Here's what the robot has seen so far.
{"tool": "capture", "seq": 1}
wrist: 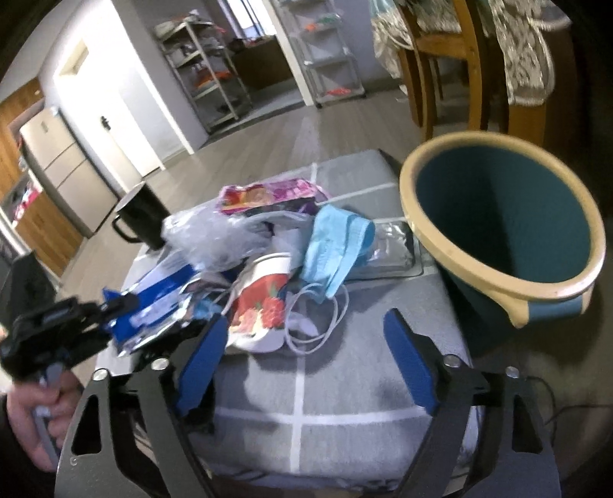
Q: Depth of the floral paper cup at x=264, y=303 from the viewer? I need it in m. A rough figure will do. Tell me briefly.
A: Around 0.18 metres.
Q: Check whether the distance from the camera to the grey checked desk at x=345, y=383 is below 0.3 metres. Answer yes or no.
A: Yes.
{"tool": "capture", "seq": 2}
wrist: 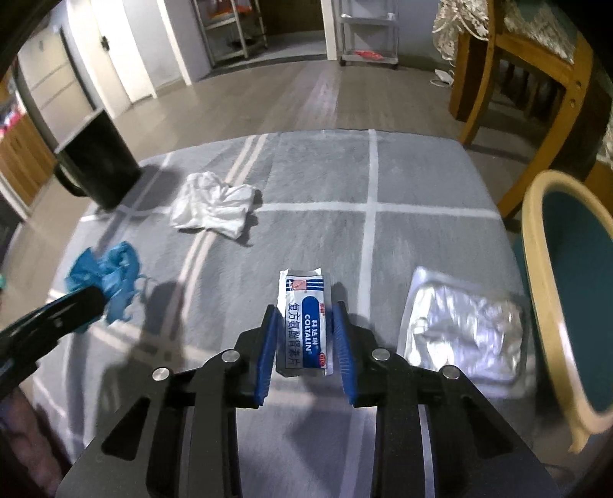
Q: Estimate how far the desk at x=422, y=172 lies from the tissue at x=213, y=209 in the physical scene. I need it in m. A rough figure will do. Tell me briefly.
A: Close to 0.18 metres.
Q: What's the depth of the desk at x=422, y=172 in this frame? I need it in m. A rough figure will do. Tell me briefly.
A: 0.18 metres from the camera.
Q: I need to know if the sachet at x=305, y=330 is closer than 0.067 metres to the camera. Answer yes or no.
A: No.
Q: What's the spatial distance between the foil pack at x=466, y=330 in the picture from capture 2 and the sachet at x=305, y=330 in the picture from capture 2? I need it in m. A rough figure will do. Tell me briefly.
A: Close to 0.09 metres.
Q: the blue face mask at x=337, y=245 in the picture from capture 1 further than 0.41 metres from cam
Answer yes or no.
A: No.
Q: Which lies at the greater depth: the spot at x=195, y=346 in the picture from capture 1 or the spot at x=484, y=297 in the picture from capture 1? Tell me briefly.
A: The spot at x=484, y=297 in the picture from capture 1 is further.
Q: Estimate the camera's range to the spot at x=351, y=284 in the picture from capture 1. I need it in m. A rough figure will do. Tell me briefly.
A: About 0.21 metres from the camera.
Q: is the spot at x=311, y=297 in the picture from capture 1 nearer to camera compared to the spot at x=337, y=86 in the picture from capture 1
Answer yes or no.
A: Yes.
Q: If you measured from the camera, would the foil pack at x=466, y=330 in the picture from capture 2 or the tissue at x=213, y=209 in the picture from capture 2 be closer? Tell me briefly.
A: Looks like the foil pack.
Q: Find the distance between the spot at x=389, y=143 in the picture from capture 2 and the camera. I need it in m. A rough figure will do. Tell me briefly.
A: Maybe 0.21 metres.
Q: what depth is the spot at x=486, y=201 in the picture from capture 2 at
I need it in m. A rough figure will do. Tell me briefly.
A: It's roughly 0.16 metres from the lens.
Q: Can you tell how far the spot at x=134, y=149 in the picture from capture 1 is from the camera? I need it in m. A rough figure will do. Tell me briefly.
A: 1.98 metres.
